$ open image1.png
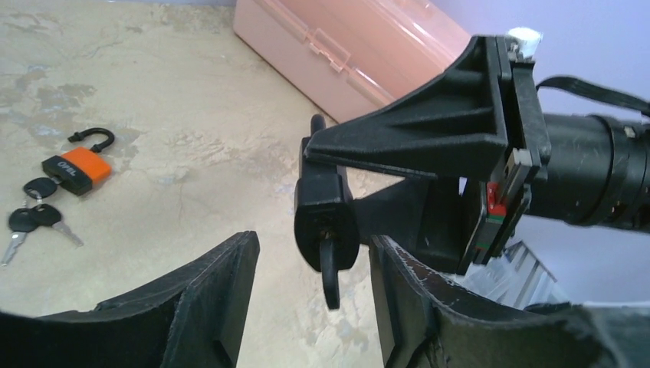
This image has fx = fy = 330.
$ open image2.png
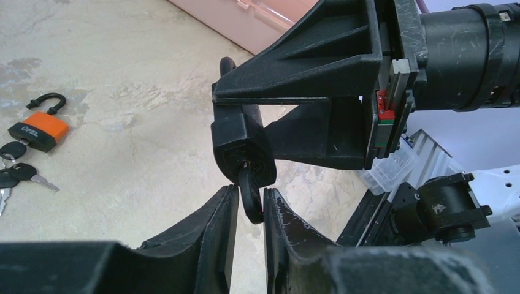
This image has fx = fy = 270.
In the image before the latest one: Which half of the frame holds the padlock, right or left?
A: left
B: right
A
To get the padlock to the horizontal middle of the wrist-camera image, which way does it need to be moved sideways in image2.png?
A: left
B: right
B
